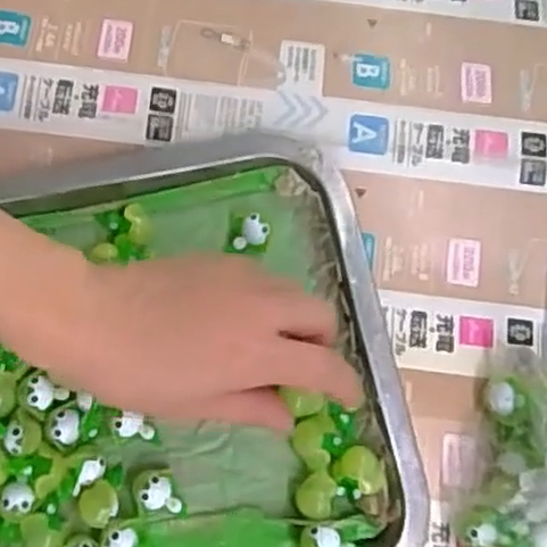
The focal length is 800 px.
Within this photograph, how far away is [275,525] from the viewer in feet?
1.245

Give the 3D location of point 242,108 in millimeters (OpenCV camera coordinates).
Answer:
(-16, -85, 404)

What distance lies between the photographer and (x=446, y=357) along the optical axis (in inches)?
16.30

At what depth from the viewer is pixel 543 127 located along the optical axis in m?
0.424

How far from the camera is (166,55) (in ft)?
1.314

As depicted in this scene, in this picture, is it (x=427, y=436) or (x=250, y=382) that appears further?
(x=427, y=436)

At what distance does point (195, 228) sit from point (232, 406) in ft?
0.335

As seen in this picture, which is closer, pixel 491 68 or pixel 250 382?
pixel 250 382

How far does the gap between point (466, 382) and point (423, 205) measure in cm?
8.9

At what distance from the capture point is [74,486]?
0.356m

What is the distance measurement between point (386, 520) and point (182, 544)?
3.56 inches

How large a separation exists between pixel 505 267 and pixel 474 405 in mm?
71

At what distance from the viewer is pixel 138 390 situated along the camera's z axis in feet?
1.055

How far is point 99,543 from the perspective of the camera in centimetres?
35.7

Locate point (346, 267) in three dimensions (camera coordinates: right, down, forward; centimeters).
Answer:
(3.3, -0.4, 38.8)

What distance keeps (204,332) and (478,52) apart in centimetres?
22.8

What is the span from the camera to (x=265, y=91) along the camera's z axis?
408 mm

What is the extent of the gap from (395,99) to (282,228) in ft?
0.292

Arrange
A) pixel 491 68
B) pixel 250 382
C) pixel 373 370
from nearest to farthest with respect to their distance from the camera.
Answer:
1. pixel 250 382
2. pixel 373 370
3. pixel 491 68

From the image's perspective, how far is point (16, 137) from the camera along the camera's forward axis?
0.390 metres

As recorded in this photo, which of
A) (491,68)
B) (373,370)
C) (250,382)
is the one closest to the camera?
(250,382)

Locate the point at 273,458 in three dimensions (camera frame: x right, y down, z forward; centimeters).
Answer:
(-0.1, 8.4, 38.6)
